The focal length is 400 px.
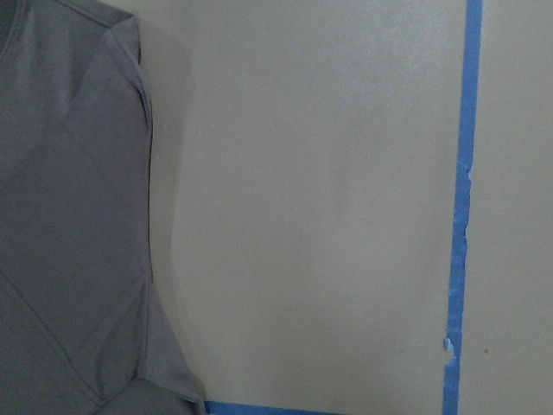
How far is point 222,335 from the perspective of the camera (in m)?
0.286

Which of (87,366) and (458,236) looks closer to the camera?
(458,236)

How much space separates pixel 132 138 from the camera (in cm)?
29.0

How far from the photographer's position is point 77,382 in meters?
0.293

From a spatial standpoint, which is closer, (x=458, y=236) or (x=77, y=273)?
(x=458, y=236)

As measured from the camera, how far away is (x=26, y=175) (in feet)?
0.981

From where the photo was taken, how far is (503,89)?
0.263 meters

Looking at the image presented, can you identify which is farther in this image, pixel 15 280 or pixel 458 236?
pixel 15 280

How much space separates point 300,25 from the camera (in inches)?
10.92

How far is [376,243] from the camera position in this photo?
27.3cm

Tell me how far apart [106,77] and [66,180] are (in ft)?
0.266

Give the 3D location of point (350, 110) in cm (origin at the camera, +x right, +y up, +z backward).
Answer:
(5.0, 6.6, -27.4)

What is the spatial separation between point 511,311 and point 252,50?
9.83 inches

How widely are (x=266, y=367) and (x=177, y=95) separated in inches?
8.02

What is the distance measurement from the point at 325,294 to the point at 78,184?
0.196m

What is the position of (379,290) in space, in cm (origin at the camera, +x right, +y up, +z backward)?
(7.0, -5.8, -27.4)

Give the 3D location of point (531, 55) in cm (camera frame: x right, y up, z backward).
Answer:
(16.7, 9.9, -26.1)

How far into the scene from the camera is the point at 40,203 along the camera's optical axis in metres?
0.297

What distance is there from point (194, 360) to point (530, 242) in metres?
0.244

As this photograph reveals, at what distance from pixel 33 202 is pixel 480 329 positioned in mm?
331

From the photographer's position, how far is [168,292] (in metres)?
0.290
